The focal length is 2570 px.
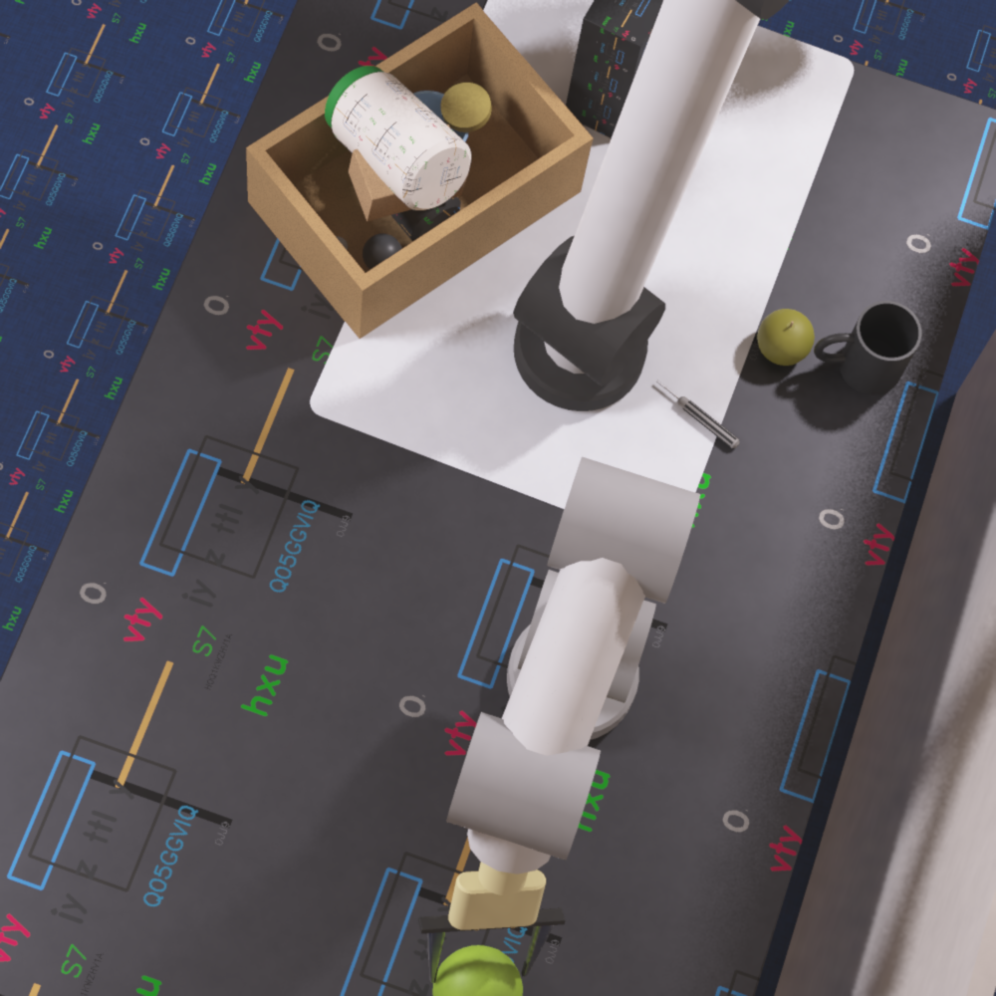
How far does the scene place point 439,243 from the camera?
263.9 centimetres

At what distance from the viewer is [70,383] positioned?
135.69 inches

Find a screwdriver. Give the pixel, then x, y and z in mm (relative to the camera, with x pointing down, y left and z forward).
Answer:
(705, 419), at (-82, -218, 2700)

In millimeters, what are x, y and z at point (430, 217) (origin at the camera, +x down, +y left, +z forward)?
(-294, 71, 2702)

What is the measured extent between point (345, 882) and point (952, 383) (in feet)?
4.59

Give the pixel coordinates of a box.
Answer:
[609,60]

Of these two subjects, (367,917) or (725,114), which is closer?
(367,917)

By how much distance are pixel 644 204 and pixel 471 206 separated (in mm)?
299

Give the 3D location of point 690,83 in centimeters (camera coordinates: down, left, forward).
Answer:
(-36.1, -16.8, 223.9)

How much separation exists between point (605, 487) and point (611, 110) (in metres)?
0.70

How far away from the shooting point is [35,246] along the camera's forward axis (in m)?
3.51

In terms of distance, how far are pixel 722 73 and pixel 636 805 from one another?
750 mm

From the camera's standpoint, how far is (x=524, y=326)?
2.70m

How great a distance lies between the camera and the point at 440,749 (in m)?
2.56

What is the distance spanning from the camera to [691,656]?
261.8 cm

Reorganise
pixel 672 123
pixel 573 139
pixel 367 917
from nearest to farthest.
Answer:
pixel 672 123
pixel 367 917
pixel 573 139

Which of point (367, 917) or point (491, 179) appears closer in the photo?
point (367, 917)

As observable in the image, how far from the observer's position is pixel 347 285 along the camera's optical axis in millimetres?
2637

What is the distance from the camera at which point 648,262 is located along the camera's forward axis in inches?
98.47
